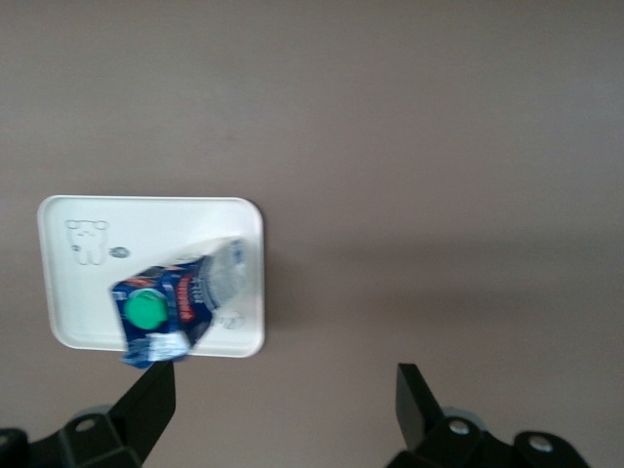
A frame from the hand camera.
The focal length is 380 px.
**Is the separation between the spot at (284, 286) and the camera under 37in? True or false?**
True.

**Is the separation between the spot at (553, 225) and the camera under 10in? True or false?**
False.

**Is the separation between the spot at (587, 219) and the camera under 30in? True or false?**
True.

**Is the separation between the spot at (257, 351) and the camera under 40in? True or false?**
True.

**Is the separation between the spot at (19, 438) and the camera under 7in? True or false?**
True.

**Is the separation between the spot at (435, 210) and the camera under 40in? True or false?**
True.

